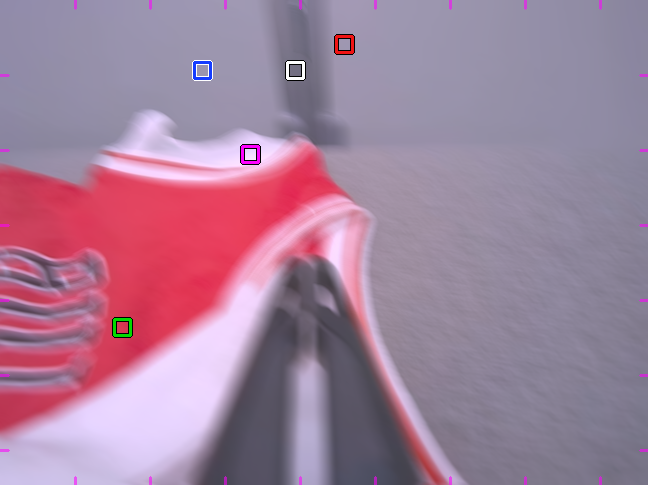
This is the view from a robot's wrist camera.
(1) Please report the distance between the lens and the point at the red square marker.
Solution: About 43.2 centimetres from the camera.
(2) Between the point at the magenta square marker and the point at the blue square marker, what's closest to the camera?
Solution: The point at the magenta square marker, by the look of it.
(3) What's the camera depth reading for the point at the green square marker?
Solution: Around 13.8 centimetres.
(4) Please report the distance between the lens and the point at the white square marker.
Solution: 46.4 centimetres from the camera.
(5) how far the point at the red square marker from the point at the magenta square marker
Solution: ~30.5 centimetres
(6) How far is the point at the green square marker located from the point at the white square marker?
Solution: Straight line: 43.4 centimetres.
